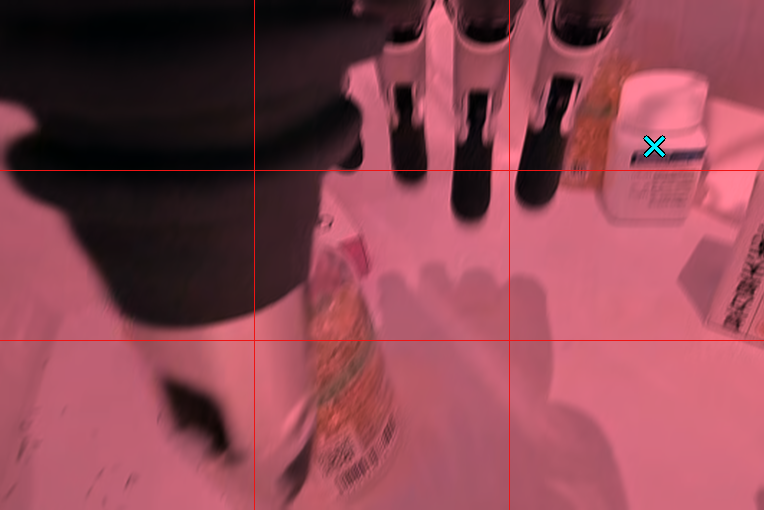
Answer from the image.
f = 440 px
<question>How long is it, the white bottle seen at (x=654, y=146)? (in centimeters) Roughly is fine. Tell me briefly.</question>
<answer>Approximately 7 cm.</answer>
